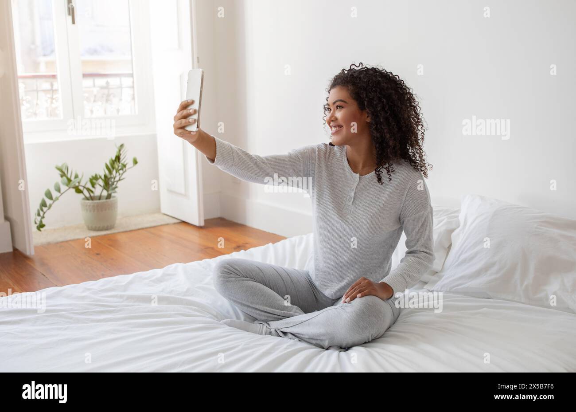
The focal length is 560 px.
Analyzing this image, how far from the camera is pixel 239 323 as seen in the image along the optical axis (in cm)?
171

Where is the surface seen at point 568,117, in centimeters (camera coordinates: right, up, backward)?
(107, 34, -215)

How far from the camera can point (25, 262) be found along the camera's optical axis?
3.21 metres

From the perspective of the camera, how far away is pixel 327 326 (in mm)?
1539

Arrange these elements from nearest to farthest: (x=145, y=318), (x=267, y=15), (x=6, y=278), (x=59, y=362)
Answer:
(x=59, y=362), (x=145, y=318), (x=6, y=278), (x=267, y=15)

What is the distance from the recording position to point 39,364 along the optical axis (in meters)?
1.40

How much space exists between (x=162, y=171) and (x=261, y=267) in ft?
8.56

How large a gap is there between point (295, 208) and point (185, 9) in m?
1.48

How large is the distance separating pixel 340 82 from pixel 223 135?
241 cm

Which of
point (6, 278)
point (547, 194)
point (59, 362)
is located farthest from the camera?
point (6, 278)

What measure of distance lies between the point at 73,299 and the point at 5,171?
181 centimetres

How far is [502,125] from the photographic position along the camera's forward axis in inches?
93.7

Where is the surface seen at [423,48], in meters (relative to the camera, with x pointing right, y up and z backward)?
(0.64, 0.74, -2.66)

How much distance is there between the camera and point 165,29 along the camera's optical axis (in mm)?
3930

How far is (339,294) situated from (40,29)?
10.8 ft

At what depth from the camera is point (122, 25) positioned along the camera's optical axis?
14.3ft

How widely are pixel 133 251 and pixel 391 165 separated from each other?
213 centimetres

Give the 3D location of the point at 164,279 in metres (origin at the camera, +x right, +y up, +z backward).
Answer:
(-0.46, -0.27, -2.12)

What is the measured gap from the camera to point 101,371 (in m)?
1.35

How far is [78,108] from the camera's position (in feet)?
13.8

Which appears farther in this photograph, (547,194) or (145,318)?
(547,194)

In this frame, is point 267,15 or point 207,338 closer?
point 207,338
